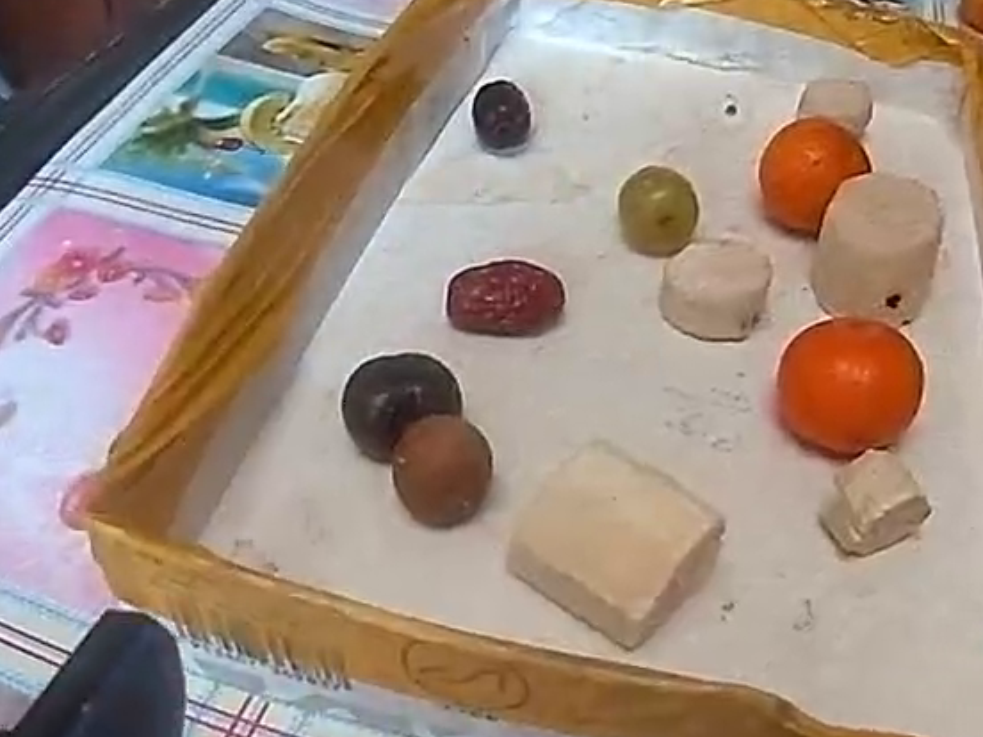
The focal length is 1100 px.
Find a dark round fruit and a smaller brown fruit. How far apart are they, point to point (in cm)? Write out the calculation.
Dark round fruit: pixel (394, 392), depth ~ 23.8 cm
Smaller brown fruit: pixel (442, 472), depth ~ 22.0 cm
Difference across the image ~ 2.0 cm
Depth difference = 23.8 - 22.0 = 1.8 cm
Straight-line distance = sqrt(difference across the image**2 + depth difference**2) = sqrt(2.0**2 + 1.8**2) = 2.7 cm
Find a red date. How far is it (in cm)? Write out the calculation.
Position in the image: (503, 296)
Opposite edges: (446, 297), (565, 297)
Size in the image = 565 - 446 = 119 px
True size ~ 3.0 cm
Distance from the camera = focal length * true size / size in the image = 1100 * 3.0 / 119 = 27.7 cm
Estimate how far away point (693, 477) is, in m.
0.250
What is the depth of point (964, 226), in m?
0.341
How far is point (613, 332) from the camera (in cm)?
28.7
